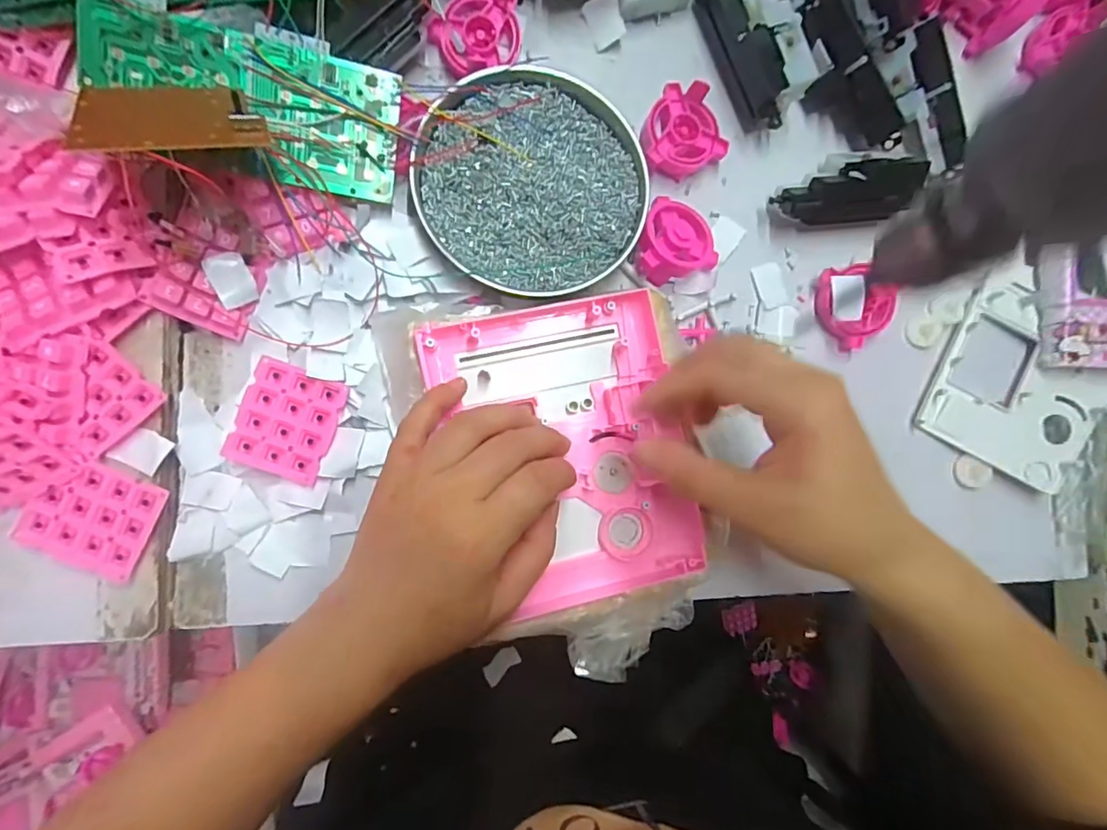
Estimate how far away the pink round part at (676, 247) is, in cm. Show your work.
Opposite edges: (660, 196), (660, 286)
Physical size ≈ 5.7 cm
Size in the image = 286 - 196 = 90 px
Focal length ≈ 530 px
Distance from the camera = focal length * physical size / size in the image = 530 * 5.7 / 90 = 33.6 cm
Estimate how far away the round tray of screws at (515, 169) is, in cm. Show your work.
Opposite edges: (409, 182), (649, 182)
Physical size ≈ 14.4 cm
Size in the image = 649 - 409 = 240 px
Distance from the camera = focal length * physical size / size in the image = 530 * 14.4 / 240 = 31.8 cm
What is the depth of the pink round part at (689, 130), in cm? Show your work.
Opposite edges: (665, 85), (695, 174)
Physical size ≈ 5.9 cm
Size in the image = sqrt((695 - 665)^2 + (174 - 85)^2) = 94 px
Distance from the camera = focal length * physical size / size in the image = 530 * 5.9 / 94 = 33.3 cm
